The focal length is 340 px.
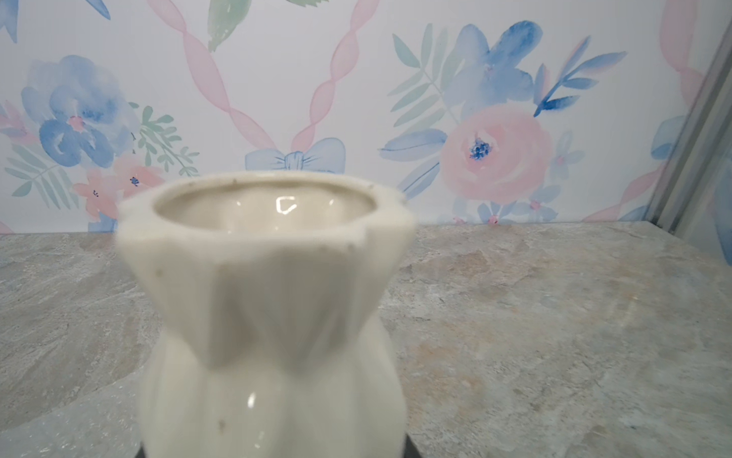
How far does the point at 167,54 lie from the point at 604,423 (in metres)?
0.544

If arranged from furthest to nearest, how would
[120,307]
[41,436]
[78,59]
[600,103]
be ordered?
[600,103] > [78,59] > [120,307] > [41,436]

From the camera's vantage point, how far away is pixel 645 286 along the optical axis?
1.271 ft

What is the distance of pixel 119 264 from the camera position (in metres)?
0.378

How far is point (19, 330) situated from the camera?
270 mm

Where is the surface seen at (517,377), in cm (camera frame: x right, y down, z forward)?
(11.1, 10.5, 27.0)

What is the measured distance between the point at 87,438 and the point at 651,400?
0.387 m

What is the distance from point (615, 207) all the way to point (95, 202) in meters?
0.754

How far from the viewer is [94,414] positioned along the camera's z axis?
20.7 cm

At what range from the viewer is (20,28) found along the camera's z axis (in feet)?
1.226

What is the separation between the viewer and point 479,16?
17.28 inches

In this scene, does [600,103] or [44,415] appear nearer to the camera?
[44,415]

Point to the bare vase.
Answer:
[267, 289]

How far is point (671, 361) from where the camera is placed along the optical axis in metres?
0.298

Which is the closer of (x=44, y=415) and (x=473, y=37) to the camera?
(x=44, y=415)

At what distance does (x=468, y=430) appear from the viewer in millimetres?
228

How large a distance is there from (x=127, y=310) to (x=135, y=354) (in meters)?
0.068

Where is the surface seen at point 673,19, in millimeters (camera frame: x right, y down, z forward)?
(333, -213, 460)
